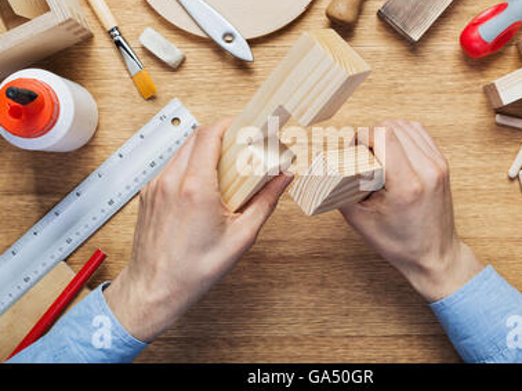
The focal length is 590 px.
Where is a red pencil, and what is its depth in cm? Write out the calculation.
Location: (62, 301)
Edge pixels: (7, 359), (102, 252)
Span in the image = √((102 − 7)² + (359 − 252)²) = 143 px
Physical span ≈ 12.9 cm
Distance = focal length × physical span ÷ span in the image = 590 × 12.9 ÷ 143 = 53.2 cm
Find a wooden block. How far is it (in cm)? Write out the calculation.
Location: (285, 100)
Edge pixels: (221, 194), (344, 42)
Span in the image = √((344 − 221)² + (194 − 42)²) = 196 px
Physical span ≈ 12.6 cm
Distance = focal length × physical span ÷ span in the image = 590 × 12.6 ÷ 196 = 37.9 cm
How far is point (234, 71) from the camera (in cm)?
55.7
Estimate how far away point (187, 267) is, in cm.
46.2
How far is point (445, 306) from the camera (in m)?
0.515
